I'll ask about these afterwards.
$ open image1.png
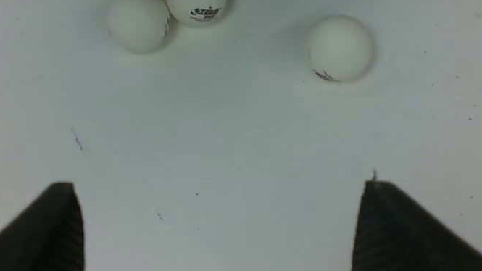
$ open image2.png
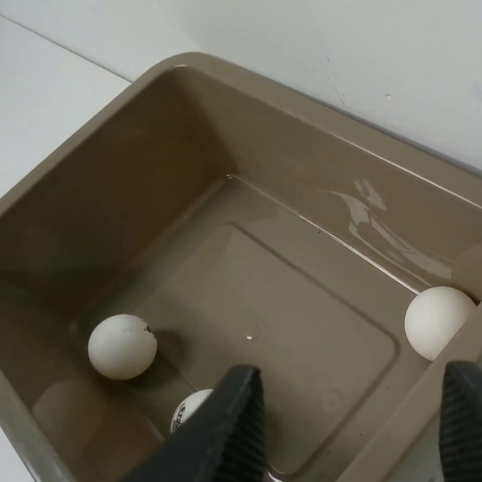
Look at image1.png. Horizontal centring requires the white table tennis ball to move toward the left.
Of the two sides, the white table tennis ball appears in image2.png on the left.
